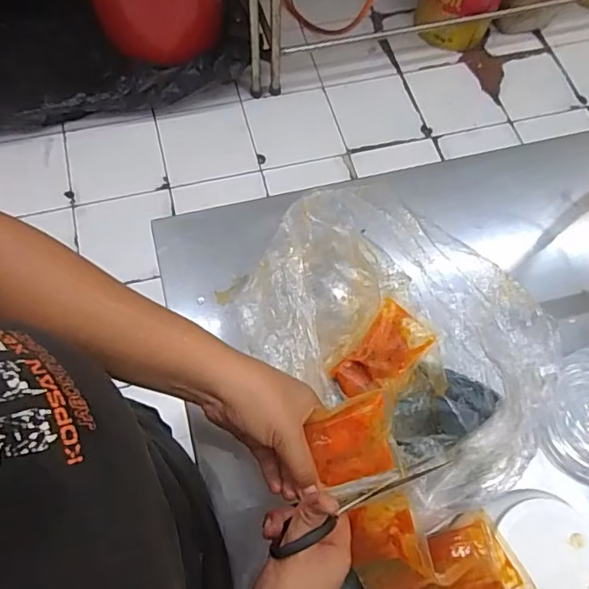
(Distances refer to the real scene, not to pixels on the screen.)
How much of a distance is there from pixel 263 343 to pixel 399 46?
182.7 centimetres

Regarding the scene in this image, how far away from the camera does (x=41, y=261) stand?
0.36m

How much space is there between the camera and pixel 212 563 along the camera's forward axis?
42.5 centimetres

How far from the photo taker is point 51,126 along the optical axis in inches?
67.20

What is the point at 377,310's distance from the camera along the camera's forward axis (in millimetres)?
558

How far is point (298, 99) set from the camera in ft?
6.18

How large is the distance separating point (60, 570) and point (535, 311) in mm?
480

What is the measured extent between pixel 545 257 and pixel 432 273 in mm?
207

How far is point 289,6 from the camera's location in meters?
2.07

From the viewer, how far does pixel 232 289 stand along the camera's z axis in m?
0.60

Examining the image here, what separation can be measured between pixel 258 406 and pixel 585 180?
0.57 meters

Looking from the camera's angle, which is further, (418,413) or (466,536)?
(418,413)

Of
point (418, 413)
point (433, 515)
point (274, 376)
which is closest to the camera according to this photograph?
point (274, 376)

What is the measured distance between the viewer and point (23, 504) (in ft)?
0.70

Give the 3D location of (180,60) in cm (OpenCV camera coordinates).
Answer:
(-40.0, -82.3, 183.1)

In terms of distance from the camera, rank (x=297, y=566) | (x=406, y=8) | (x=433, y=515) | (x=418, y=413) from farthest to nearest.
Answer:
(x=406, y=8)
(x=418, y=413)
(x=433, y=515)
(x=297, y=566)

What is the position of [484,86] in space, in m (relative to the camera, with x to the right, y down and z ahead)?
(0.720, -0.786, 1.967)

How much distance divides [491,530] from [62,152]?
5.740 ft

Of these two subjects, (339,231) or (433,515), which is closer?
(433,515)

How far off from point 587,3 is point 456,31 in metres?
0.67

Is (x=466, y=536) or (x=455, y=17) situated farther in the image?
(x=455, y=17)

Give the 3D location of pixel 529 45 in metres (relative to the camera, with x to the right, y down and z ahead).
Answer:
(0.949, -1.008, 2.105)

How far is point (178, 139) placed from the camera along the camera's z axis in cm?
176.4
